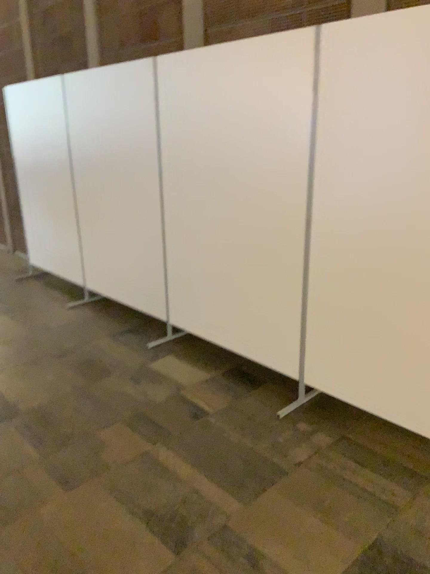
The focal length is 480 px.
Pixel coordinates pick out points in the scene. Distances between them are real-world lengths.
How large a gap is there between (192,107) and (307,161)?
89 centimetres

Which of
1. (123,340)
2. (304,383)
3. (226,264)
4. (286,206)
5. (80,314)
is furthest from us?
(80,314)

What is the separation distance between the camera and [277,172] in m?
2.49

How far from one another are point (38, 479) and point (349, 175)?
1989 mm

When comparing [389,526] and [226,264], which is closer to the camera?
[389,526]

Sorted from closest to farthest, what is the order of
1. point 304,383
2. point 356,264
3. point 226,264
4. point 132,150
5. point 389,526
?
point 389,526 → point 356,264 → point 304,383 → point 226,264 → point 132,150

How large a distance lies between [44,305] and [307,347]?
2.72m

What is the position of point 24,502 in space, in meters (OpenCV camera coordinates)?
(-0.82, 0.93, 2.06)

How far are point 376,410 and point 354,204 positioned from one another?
1.01 meters

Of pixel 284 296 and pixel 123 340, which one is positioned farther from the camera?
pixel 123 340

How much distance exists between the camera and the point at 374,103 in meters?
2.03

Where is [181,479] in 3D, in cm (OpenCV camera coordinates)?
(-16, 88, 217)

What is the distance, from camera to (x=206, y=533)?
188 centimetres

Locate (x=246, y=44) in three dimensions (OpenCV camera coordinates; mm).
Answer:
(156, -1228, 2449)

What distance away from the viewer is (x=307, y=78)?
2.24 m

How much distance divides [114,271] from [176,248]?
2.92 ft

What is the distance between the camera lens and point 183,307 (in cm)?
337

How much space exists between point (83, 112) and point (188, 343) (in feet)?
6.47

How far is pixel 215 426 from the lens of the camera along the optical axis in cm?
256

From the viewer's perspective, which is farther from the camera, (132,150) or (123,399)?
(132,150)

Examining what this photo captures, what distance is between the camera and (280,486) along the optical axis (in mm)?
2127

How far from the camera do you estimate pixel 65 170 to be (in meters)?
4.19

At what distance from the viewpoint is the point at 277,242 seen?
260 centimetres
